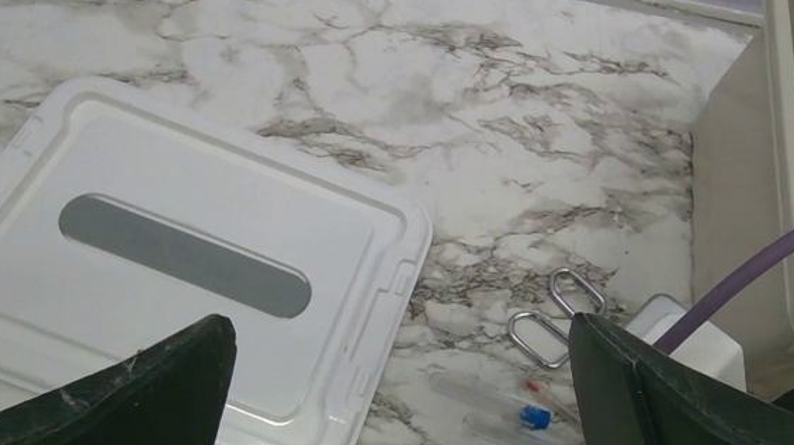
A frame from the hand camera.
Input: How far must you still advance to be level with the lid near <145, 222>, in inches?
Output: 8 in
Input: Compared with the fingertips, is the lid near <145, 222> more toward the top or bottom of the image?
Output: top
